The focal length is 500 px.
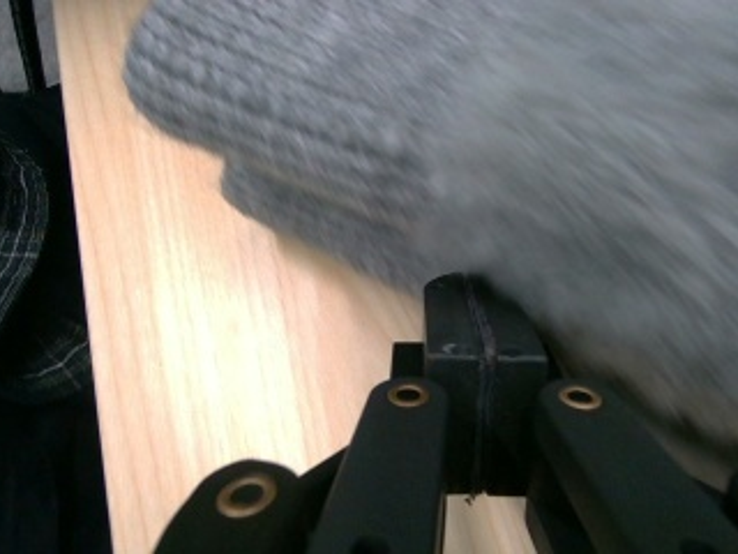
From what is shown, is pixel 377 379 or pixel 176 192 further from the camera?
pixel 176 192

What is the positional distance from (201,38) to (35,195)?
0.624 feet

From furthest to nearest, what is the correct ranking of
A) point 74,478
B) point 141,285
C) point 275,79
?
1. point 74,478
2. point 141,285
3. point 275,79

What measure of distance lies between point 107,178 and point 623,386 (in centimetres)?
17.0

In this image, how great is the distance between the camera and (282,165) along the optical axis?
9.3 centimetres

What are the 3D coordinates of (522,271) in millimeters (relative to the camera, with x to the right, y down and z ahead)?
(25, -1, 81)

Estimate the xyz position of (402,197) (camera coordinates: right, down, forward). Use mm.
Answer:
(6, -15, 92)

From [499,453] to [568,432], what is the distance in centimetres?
1.8

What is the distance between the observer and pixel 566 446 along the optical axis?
0.06 metres

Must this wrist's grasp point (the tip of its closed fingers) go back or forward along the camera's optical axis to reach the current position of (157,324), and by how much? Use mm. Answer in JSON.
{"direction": "forward", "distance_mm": 39}

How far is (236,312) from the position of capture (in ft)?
0.48

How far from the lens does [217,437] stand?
133 millimetres

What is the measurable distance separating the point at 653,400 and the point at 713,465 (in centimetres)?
1.4

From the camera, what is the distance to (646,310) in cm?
6.6

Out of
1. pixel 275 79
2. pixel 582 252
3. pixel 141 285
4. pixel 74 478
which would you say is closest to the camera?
pixel 582 252

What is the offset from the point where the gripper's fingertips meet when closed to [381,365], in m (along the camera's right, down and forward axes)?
(-0.016, 0.017, 0.020)

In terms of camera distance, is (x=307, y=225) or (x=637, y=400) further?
(x=307, y=225)

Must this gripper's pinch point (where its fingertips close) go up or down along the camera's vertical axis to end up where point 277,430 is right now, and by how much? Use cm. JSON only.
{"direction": "down", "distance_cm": 3.3}

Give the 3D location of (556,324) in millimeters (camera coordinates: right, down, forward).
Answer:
(31, 8, 80)

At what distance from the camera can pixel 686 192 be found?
0.08 metres

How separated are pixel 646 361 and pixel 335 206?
0.220ft

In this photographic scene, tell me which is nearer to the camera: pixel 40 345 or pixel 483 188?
pixel 483 188

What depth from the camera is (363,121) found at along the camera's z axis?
0.333ft

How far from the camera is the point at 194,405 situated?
0.14m

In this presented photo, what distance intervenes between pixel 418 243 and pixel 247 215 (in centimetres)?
7.6

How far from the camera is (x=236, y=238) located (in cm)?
15.7

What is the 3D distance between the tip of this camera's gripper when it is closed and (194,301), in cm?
8.0
